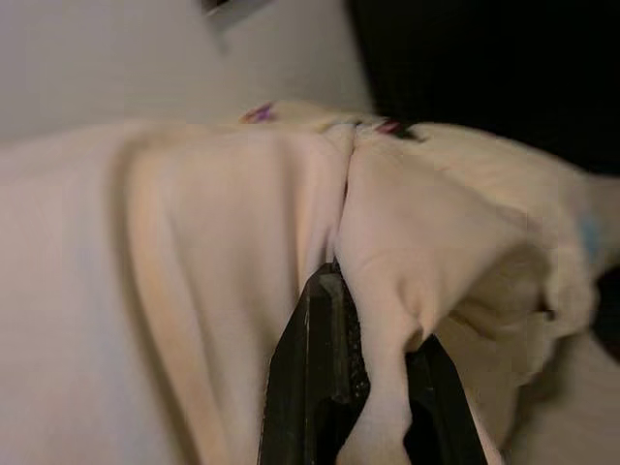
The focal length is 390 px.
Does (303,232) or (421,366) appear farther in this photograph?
(303,232)

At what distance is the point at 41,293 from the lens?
94 millimetres

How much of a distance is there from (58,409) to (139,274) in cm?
3.2

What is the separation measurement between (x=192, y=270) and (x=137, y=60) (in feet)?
3.15

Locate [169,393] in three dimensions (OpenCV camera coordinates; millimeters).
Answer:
(-30, 35, 83)

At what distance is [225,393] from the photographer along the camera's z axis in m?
0.08

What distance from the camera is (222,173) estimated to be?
10.7 cm

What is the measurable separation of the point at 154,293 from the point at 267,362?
0.03 metres

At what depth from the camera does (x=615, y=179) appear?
67.4 cm

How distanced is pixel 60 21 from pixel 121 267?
970mm

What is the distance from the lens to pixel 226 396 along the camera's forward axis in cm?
8.2

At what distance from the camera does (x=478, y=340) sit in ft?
0.48

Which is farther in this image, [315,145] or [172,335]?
[315,145]

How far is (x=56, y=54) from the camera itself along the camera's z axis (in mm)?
837

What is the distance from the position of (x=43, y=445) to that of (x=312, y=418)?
0.06 meters

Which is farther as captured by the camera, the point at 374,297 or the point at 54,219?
the point at 54,219

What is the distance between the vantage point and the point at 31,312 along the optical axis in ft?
0.30

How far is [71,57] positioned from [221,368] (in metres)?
1.00

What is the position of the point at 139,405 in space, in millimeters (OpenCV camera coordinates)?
(-35, 37, 81)

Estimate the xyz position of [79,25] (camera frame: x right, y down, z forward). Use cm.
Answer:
(-49.2, -43.2, 83.3)

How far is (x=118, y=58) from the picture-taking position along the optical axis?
0.88 m
